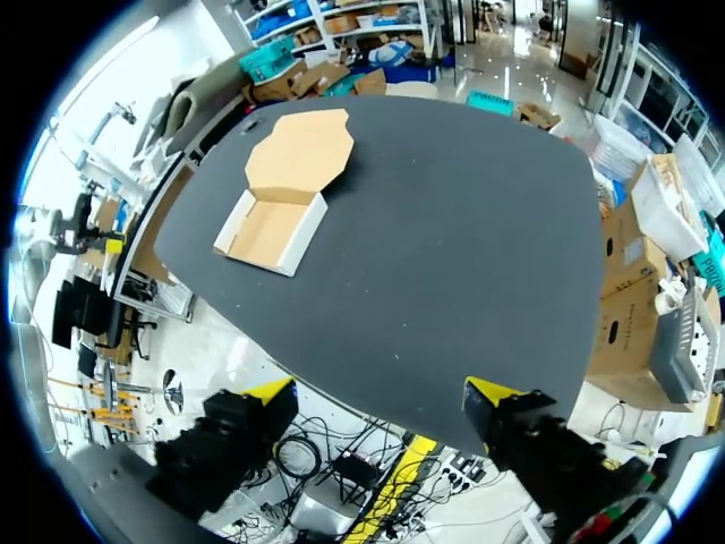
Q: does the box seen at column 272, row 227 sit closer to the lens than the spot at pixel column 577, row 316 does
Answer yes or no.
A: no
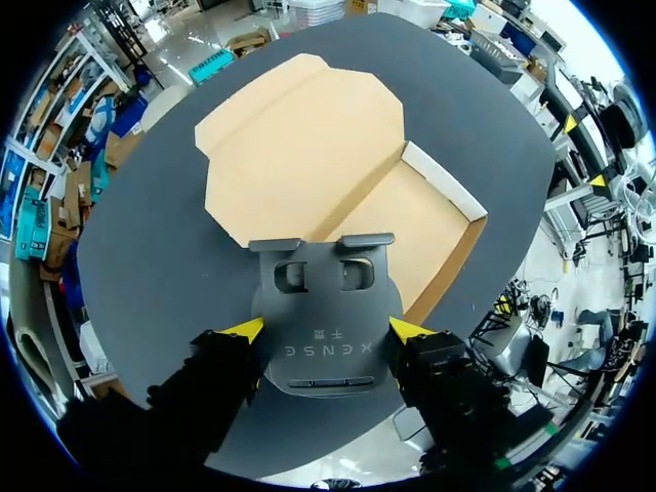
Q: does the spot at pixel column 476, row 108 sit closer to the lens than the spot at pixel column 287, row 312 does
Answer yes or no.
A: no
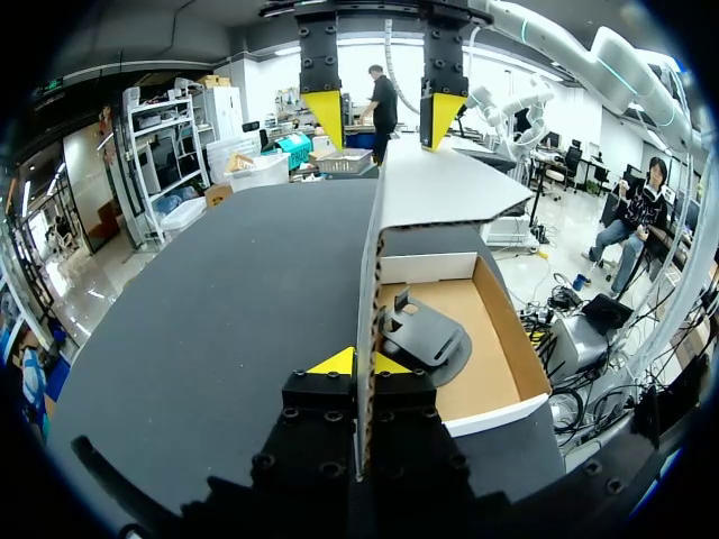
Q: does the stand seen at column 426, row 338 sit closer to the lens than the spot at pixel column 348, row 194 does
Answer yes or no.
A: yes
